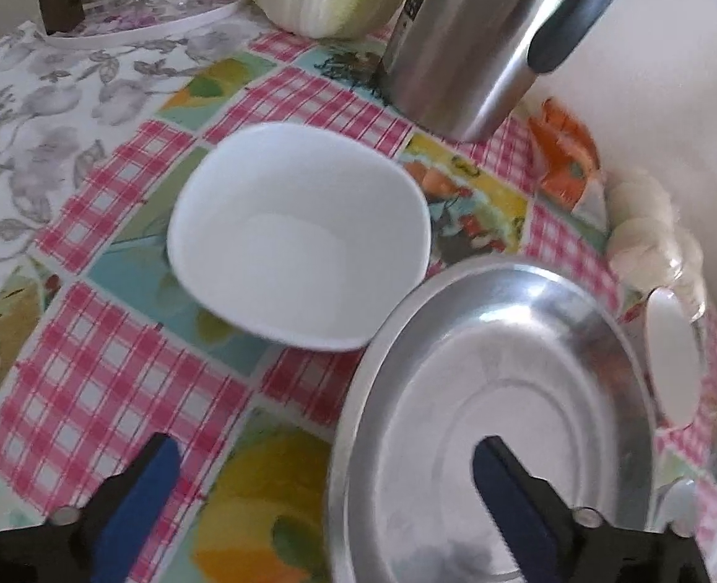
From the viewpoint of this photo, the white bowl at column 298, row 233 is 21.9 centimetres away.
From the viewpoint of this photo, pixel column 451, row 61 is 24.6 centimetres away.
From the viewpoint of this photo, pixel column 543, row 451 is 18.9 centimetres away.
From the viewpoint of this photo, pixel column 209, row 429 is 16.7 centimetres away.
From the viewpoint of this photo, pixel column 553, row 220 is 30.7 centimetres away.
From the viewpoint of this photo, pixel column 237, row 212 is 19.7 centimetres away.
In camera coordinates, pixel column 620, row 281 has a depth of 31.3 centimetres.
